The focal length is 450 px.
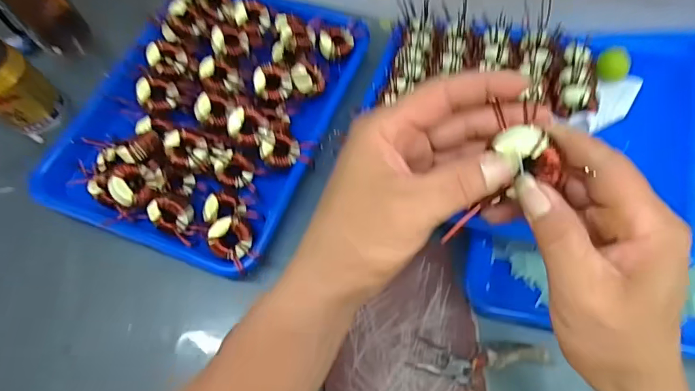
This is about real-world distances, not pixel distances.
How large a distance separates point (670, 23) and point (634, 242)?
0.375 metres

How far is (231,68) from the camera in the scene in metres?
0.507

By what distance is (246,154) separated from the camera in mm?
472

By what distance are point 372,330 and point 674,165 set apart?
0.317 m

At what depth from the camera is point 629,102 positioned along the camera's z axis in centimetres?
44.3

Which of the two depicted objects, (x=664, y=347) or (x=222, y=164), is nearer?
(x=664, y=347)

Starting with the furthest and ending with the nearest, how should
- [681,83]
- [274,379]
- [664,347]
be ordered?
[681,83]
[274,379]
[664,347]

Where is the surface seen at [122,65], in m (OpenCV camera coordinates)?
(-0.250, -0.146, 0.526)

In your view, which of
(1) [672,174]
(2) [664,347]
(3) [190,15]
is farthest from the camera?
(3) [190,15]

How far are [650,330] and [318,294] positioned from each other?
6.66 inches

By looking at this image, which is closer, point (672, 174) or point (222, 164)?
point (672, 174)

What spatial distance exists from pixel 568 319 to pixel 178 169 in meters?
0.387

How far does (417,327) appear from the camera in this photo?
416mm

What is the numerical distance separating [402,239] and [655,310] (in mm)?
128

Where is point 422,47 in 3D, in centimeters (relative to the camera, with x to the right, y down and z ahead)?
(8.5, -16.7, 49.8)

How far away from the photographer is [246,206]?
46.0 cm

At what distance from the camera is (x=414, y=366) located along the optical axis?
1.320ft

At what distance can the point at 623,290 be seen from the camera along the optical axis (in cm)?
20.8

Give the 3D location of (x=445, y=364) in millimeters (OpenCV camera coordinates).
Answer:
(87, 149, 394)

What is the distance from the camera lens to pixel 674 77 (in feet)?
1.426

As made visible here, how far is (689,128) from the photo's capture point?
1.322 ft

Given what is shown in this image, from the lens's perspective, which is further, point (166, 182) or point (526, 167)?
point (166, 182)
